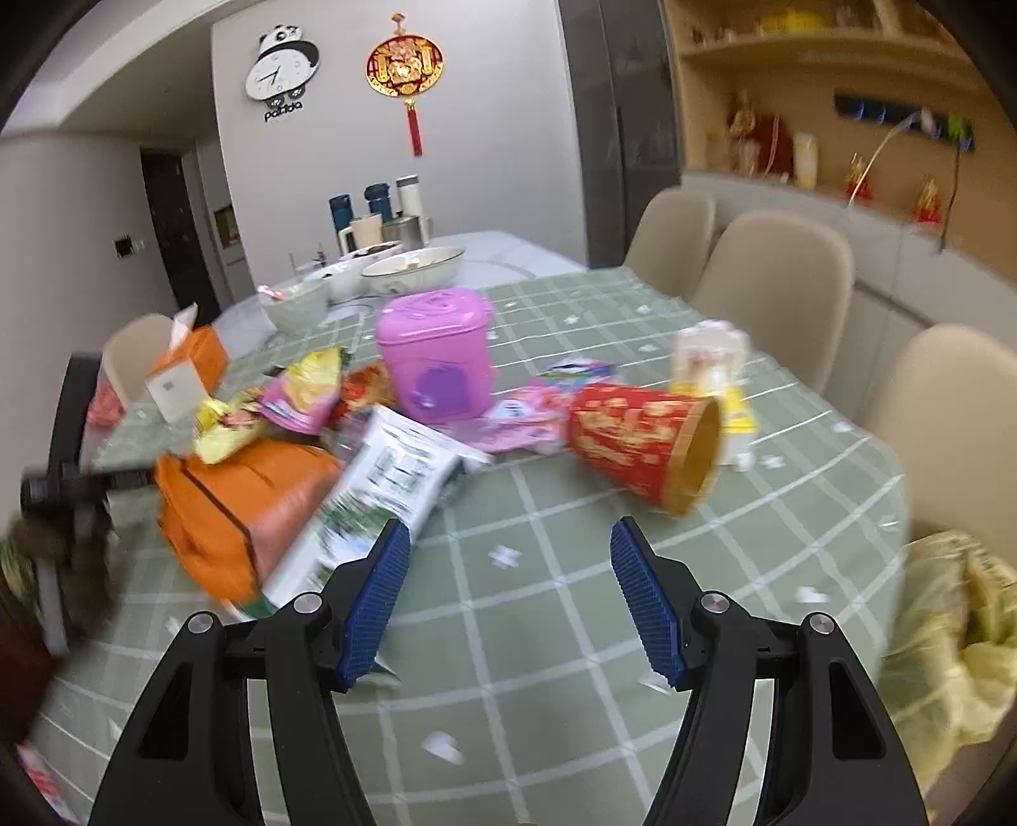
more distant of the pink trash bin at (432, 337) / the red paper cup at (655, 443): the pink trash bin
